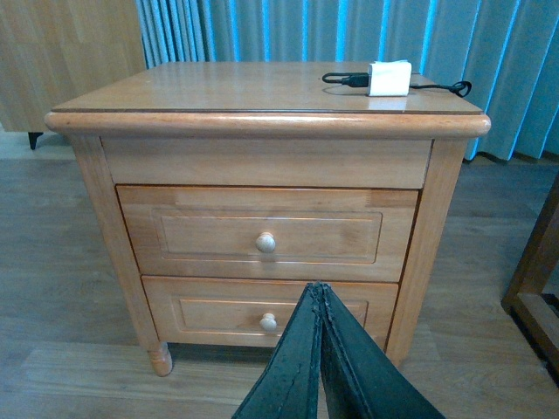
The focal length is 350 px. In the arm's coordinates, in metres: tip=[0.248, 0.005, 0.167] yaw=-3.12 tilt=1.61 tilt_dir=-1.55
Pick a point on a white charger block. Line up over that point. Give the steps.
White charger block: pixel (390, 78)
Spot straight below the gripper: below the picture
Error right in the picture ≈ 0.122 m
Error up in the picture ≈ 0.364 m
Picture right, in the arm's axes = (cos(yaw), sin(yaw)) = (cos(-3.12), sin(-3.12)) = (-1.000, -0.022)
Picture up, in the arm's axes = (-sin(yaw), cos(yaw)) = (0.022, -1.000)
Move = error right · picture right + error up · picture up = 0.122 · (-1.000, -0.022) + 0.364 · (0.022, -1.000) = (-0.114, -0.367) m
Target = tip + move = (0.248, 0.005) + (-0.114, -0.367) = (0.134, -0.362) m
Distance to move = √((-0.114)² + (-0.367)²) = 0.384 m
Lined up already (within 0.02 m)? 0.384 ≥ 0.02, so no
